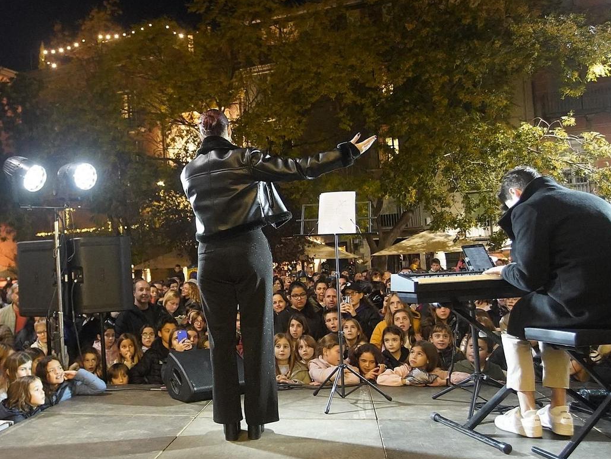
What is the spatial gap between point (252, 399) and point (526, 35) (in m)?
15.1

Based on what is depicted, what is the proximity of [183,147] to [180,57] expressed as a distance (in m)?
2.26

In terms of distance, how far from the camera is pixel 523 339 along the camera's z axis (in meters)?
3.93

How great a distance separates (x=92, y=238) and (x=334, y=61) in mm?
10526

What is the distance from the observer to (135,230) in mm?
17574

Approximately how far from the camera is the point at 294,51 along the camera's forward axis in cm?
1622

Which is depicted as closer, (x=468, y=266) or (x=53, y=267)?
(x=468, y=266)

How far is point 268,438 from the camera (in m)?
3.82

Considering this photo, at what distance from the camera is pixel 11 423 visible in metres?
4.29

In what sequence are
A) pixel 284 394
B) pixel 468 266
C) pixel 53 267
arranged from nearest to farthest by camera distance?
1. pixel 468 266
2. pixel 284 394
3. pixel 53 267

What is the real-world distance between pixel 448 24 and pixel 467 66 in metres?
1.19

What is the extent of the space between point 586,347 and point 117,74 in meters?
15.7

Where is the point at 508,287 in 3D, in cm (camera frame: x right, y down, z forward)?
(115, 34, 406)

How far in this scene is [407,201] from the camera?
17477 millimetres

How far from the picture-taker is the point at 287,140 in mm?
16530

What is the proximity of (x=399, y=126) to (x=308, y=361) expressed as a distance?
36.3 ft

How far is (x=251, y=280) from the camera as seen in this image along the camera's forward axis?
3720 millimetres

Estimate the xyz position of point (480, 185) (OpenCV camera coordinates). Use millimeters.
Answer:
(4014, -1022, 16473)

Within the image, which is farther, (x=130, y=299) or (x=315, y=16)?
(x=315, y=16)

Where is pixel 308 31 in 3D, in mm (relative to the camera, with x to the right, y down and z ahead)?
(18, -4719, 16321)

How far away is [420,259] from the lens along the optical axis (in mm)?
26408

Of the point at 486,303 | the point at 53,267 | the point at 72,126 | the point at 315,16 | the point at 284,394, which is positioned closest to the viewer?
the point at 284,394
